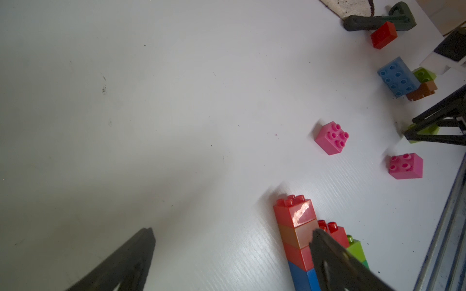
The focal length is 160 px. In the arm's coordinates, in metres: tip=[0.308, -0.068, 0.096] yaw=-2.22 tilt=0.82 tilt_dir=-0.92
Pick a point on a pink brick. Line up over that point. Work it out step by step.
Pink brick: pixel (332, 137)
Where the gripper would land: (210, 220)
Gap right in the picture ≈ 0.158 m
Gap up in the picture ≈ 0.094 m
Picture right, in the arm's axes = (cos(yaw), sin(yaw)) = (cos(-2.22), sin(-2.22)) = (-0.605, -0.797)
Picture up, in the arm's axes = (-sin(yaw), cos(yaw)) = (0.797, -0.605)
Move = gap right × picture right + gap up × picture up = 0.158 × (-0.605, -0.797) + 0.094 × (0.797, -0.605) = (-0.021, -0.183) m
Goal = tip + move = (0.308, -0.068) + (-0.021, -0.183) = (0.287, -0.251) m
Length of the move = √((-0.021)² + (-0.183)²) = 0.184 m
Lined up before moving (within 0.02 m)? 0.184 ≥ 0.02, so no
